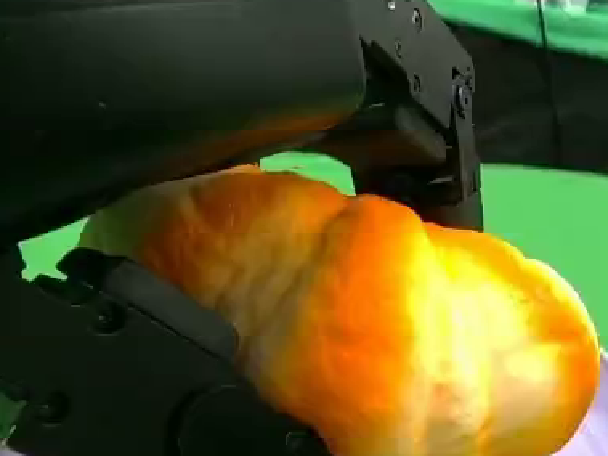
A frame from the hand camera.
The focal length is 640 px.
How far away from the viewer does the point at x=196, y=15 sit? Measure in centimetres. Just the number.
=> 7.2
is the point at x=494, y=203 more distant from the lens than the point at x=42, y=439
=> Yes.
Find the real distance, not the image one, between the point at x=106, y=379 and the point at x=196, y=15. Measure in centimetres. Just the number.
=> 4.6
